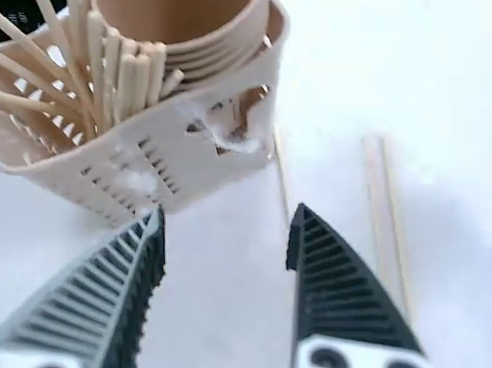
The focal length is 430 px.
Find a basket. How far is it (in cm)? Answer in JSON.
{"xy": [204, 137], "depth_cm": 24.8}
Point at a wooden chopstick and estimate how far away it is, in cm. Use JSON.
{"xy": [19, 36], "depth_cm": 21.9}
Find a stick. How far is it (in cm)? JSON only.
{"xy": [173, 80], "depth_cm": 18.3}
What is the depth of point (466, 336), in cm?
27.3
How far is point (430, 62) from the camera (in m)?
0.349
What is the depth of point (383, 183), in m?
0.318
